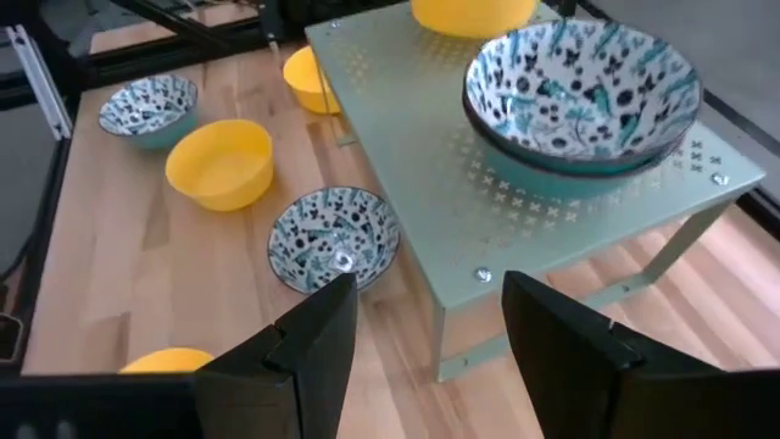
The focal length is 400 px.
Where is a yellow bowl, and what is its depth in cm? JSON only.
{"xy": [221, 159], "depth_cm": 49.4}
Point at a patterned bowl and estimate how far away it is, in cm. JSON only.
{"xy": [583, 89], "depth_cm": 25.7}
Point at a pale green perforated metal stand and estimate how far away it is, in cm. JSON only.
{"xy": [480, 224], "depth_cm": 24.4}
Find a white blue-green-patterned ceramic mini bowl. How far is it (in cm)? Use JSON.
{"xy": [148, 114], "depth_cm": 54.0}
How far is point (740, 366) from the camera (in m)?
0.327
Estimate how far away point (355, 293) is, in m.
0.097
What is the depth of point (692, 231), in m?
0.311
